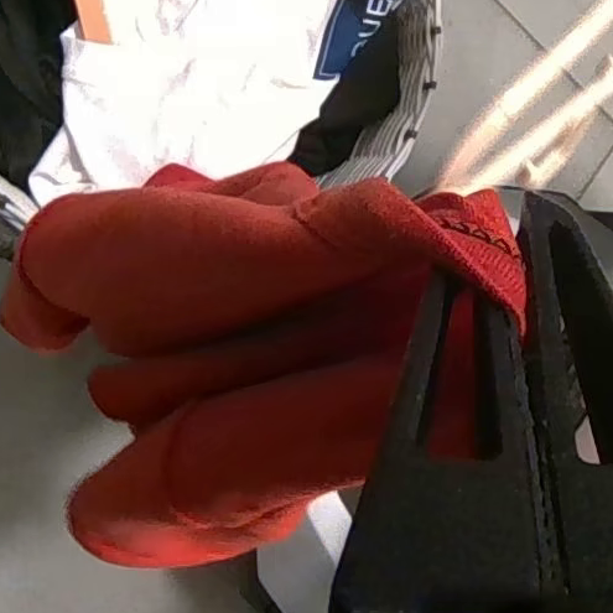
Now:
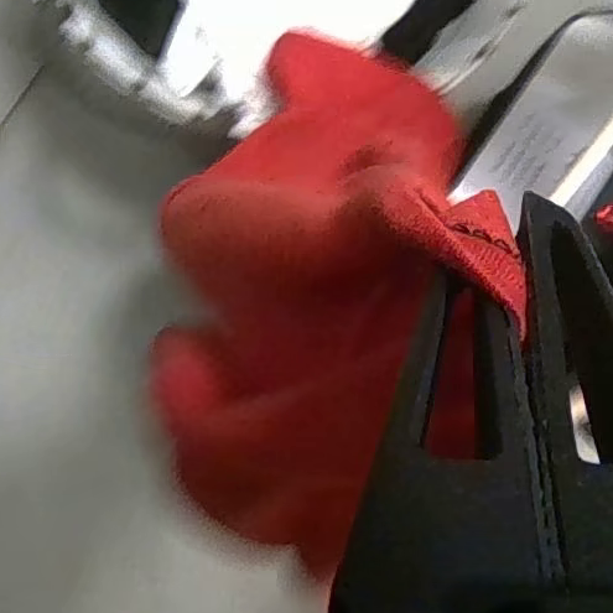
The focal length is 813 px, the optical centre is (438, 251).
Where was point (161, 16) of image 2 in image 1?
[36, 136]
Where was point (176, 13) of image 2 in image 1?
[55, 131]
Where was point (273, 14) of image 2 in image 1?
[151, 148]
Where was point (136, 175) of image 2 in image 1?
out of view
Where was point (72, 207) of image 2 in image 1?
out of view
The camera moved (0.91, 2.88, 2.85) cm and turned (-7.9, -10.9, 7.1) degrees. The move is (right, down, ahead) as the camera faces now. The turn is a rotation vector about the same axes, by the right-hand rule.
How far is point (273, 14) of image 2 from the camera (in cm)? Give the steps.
In image 1: (151, 148)
Lens distortion: small
With the camera's turn undone = (151, 148) rotated by (7.9, 10.9, -7.1) degrees = (294, 66)
Disparity in y = 66 - 14 = 52 px
Pixels from centre = 66 - 251 = -185 px
Depth = (focal length × move down - pixels from centre × move ahead) / disparity = (813 × 2.88 - (-185) × 2.85) / 52 = (2341.44 - (-527.25)) / 52 = 2868.69 / 52 = 55.2 cm
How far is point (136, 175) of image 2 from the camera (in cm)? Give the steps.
In image 1: out of view, so can't triangulate
Depth by eye ≈ 83.8 cm
